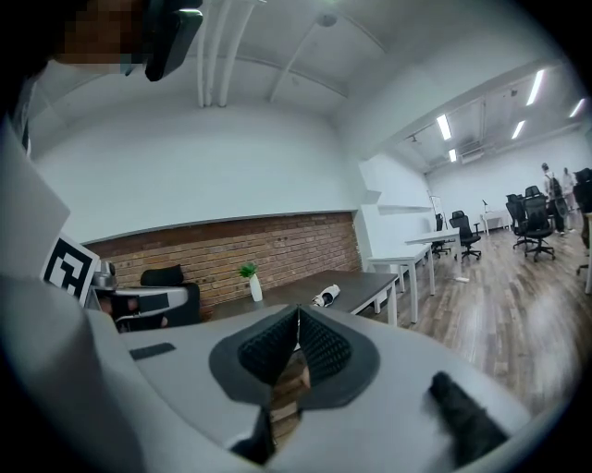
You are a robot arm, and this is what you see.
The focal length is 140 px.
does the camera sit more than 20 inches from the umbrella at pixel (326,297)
Yes
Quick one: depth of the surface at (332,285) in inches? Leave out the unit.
41.0
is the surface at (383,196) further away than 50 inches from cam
Yes
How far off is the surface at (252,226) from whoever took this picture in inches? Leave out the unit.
50.7
